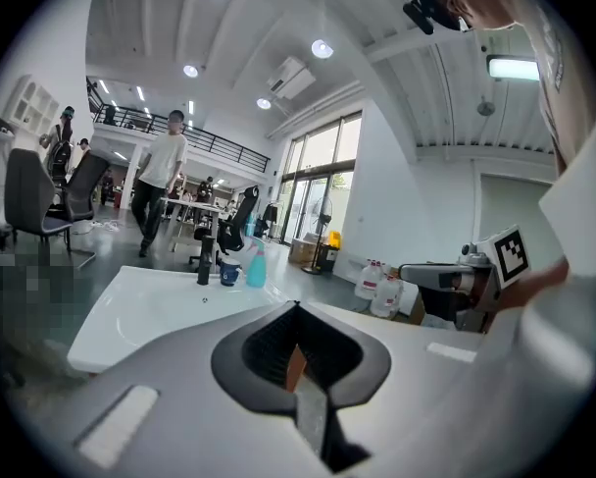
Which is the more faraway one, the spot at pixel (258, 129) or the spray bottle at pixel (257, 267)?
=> The more distant is the spot at pixel (258, 129).
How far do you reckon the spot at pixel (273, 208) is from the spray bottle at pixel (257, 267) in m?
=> I get 4.95 metres.
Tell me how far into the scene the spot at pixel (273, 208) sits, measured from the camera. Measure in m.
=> Looks like 5.32 metres.
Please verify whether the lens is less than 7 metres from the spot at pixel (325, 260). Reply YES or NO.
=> YES
